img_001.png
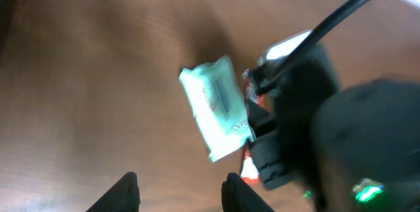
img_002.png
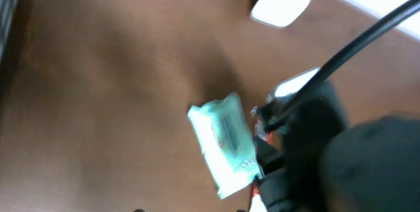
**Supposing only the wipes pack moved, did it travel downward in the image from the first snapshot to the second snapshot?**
Yes.

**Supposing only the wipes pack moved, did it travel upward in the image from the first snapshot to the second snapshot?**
No.

